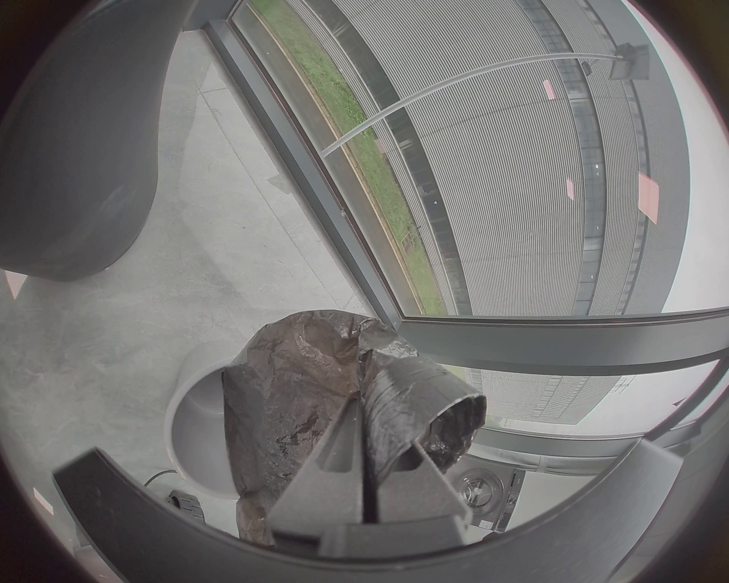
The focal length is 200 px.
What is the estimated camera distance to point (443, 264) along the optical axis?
600 millimetres

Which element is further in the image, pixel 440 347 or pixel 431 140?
pixel 440 347

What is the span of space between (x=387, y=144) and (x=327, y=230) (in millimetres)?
300

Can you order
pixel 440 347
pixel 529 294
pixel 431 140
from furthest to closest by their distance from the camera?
pixel 440 347
pixel 529 294
pixel 431 140

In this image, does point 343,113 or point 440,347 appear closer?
point 343,113

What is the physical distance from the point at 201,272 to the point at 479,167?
0.647 m

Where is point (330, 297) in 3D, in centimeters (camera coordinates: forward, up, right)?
(60.0, -1.6, -10.5)

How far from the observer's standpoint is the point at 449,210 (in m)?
0.469

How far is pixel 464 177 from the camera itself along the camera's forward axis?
0.392 meters

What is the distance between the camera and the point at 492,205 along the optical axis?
40.2cm

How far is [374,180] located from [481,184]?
11.13 inches

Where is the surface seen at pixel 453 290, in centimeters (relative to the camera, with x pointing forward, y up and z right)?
(65.8, 0.5, 30.9)

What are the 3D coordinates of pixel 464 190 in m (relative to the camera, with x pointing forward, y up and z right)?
(0.415, 0.247, 0.240)

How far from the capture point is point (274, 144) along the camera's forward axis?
1.432ft

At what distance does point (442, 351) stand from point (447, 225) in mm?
415

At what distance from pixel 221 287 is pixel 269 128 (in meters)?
0.437

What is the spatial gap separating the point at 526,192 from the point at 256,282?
661mm

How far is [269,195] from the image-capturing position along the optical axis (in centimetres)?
44.7

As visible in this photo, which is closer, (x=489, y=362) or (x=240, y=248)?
(x=240, y=248)

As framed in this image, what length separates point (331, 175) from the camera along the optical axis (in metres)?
0.539

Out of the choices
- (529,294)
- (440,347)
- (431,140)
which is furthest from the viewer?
(440,347)

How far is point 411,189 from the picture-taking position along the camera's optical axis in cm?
48.4

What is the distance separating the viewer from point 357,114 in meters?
0.406
